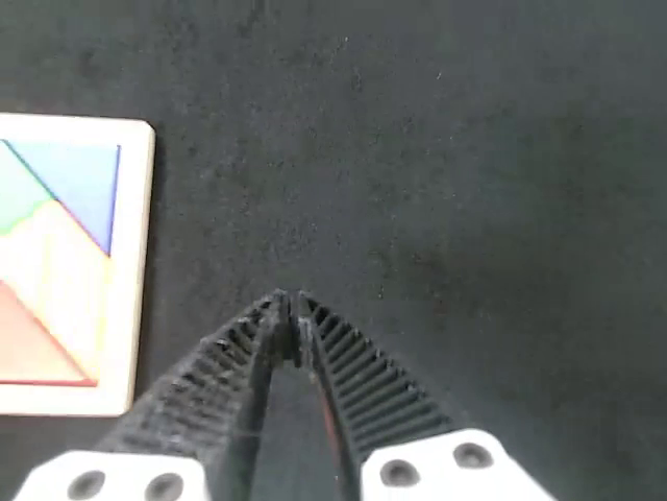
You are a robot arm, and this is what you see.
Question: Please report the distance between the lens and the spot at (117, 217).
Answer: Maybe 8.0 inches.

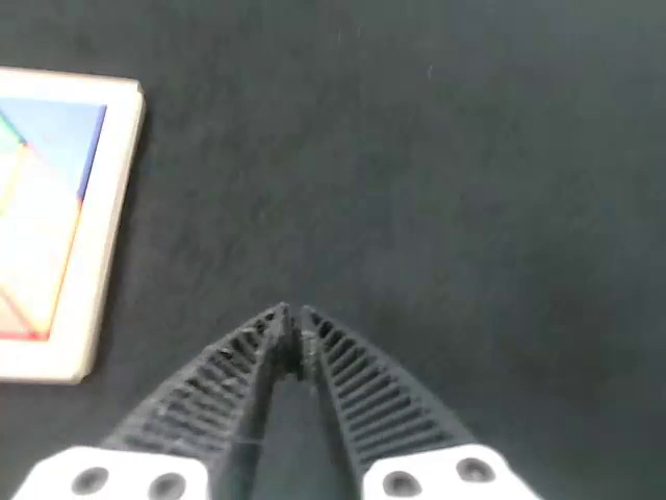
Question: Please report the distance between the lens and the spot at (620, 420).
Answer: Maybe 6.6 inches.

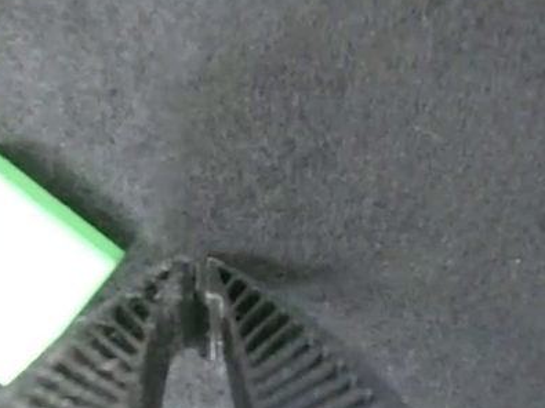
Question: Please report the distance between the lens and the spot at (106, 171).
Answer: Maybe 4.7 inches.

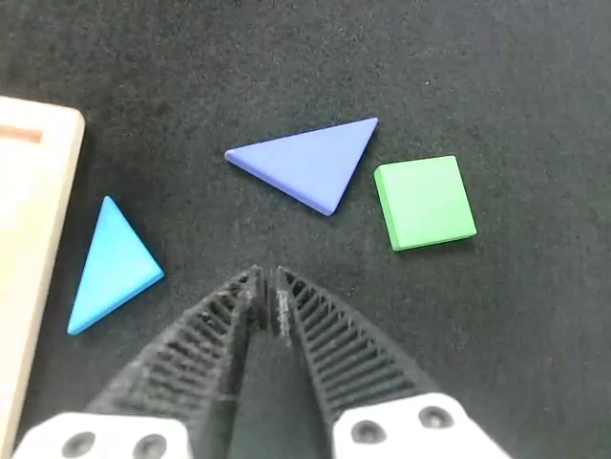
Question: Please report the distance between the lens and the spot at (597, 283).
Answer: Maybe 7.7 inches.

